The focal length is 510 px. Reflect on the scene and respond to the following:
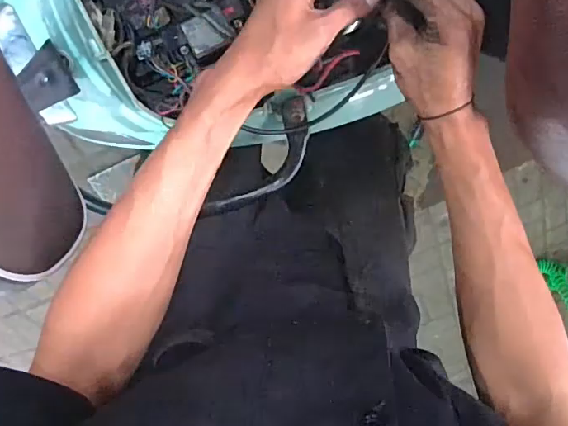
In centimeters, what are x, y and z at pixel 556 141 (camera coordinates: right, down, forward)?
(22.3, -5.3, 37.2)

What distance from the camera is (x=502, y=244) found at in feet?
1.20

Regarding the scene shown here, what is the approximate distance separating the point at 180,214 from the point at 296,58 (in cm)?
13.8

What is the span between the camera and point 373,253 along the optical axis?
1.842 ft

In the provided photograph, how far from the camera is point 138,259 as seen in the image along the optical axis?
34.3 cm

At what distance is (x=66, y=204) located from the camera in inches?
16.64

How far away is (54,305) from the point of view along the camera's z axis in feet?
1.10

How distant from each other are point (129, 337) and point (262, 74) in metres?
0.21

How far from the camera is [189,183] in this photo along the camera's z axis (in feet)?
1.17

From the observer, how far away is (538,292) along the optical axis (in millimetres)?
351

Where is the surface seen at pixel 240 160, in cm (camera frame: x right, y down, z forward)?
(-5.6, -6.8, 66.2)

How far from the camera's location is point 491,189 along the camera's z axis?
37.2 centimetres

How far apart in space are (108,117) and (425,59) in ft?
1.18

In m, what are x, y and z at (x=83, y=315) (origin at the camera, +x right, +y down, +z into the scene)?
(-0.136, 0.072, 0.326)

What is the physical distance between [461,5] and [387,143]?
50.1 cm

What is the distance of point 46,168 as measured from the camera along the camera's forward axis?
0.40 metres
